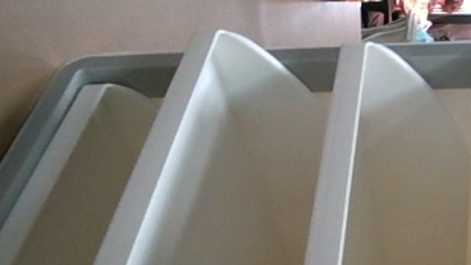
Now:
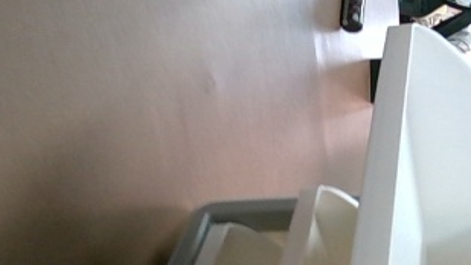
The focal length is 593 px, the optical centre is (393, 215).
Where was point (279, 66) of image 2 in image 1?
out of view
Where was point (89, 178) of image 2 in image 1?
out of view
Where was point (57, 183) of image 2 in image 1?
out of view
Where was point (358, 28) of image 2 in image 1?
out of view
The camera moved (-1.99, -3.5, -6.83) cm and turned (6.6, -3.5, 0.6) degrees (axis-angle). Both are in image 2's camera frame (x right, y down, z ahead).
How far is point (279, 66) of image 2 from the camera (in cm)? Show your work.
Match in image 1: out of view, so can't triangulate
Depth by eye ≈ 54.3 cm
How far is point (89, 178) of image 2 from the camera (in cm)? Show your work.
Match in image 1: out of view, so can't triangulate
Depth by eye ≈ 27.8 cm
